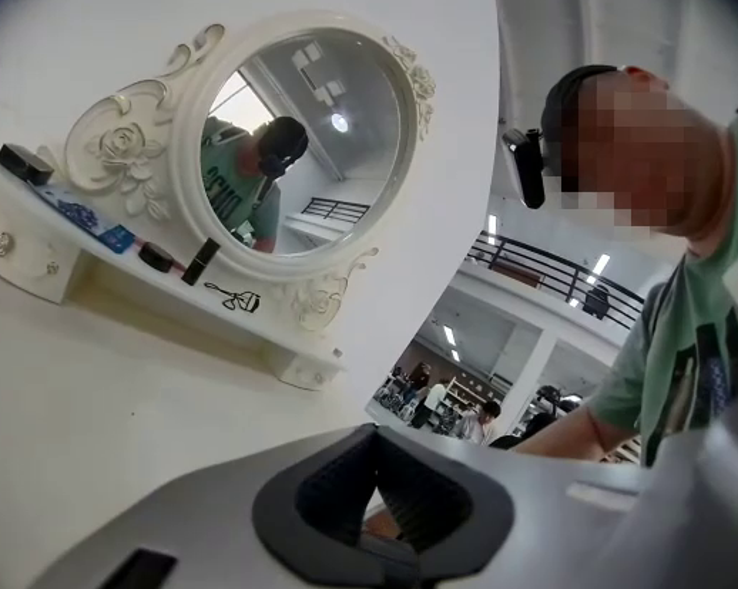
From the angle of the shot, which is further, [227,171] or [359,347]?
[359,347]

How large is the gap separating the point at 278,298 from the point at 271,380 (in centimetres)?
18.5

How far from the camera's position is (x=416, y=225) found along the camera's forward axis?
2.506ft

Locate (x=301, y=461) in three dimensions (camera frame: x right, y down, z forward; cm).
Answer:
(-2.6, 6.2, 6.4)

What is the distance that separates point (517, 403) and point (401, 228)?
9.133ft

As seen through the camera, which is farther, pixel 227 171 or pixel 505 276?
pixel 505 276

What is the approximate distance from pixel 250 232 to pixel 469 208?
1.124 m

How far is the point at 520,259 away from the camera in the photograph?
10.670 feet

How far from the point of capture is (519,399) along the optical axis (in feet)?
7.177

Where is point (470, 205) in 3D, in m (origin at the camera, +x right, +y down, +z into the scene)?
(0.564, -0.508, 1.113)

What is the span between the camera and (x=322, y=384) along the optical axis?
1.664 ft

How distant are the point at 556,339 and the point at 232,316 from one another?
11.112 feet

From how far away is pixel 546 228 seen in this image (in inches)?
164.83

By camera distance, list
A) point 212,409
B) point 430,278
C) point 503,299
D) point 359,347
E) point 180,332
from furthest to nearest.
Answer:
point 503,299 > point 430,278 > point 359,347 > point 180,332 > point 212,409

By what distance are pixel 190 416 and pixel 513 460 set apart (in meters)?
0.307

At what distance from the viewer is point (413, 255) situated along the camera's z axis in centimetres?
83.6

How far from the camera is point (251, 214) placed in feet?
1.320

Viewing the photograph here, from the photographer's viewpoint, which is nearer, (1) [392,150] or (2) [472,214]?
(1) [392,150]

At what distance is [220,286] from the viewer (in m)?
0.355

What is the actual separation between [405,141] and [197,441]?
0.810 meters

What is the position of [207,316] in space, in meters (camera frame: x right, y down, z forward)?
(-0.285, 0.033, 0.326)

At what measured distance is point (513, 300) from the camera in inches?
109.59

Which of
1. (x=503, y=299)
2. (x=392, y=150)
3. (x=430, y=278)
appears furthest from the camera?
(x=503, y=299)
